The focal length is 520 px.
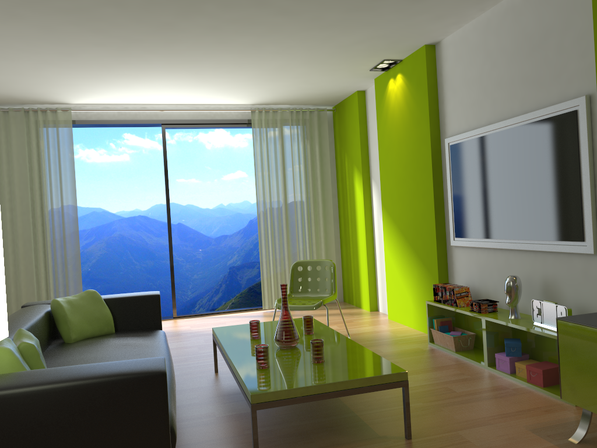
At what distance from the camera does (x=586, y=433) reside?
2482 millimetres

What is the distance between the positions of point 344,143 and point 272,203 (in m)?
1.20

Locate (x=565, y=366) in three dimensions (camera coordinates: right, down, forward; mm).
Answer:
(1308, 699, 2536)

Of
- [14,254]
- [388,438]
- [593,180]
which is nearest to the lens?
[388,438]

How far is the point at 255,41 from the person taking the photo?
4259 millimetres

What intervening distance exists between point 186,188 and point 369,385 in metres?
10.6

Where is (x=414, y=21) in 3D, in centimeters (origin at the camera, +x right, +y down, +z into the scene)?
(90, -158, 403)

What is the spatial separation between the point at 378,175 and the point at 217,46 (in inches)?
96.6

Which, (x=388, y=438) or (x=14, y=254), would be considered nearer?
(x=388, y=438)

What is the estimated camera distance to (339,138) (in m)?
6.80

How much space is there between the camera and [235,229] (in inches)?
502

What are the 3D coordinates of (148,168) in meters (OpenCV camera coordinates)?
(-3.57, -1.31, 12.30)

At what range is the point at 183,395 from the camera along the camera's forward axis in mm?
3507

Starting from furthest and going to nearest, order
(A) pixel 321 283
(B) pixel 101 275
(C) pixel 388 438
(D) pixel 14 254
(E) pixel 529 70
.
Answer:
(B) pixel 101 275
(D) pixel 14 254
(A) pixel 321 283
(E) pixel 529 70
(C) pixel 388 438

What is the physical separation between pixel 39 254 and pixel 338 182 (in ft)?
12.3

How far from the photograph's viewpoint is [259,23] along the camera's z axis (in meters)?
3.89

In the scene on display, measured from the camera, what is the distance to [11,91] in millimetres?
5307

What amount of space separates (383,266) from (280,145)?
2054 millimetres

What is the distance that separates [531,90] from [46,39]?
11.7ft

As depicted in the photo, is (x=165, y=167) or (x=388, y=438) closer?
(x=388, y=438)

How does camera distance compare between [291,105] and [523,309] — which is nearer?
[523,309]

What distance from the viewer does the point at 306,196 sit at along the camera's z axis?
6.74 m

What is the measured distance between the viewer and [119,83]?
17.3 feet
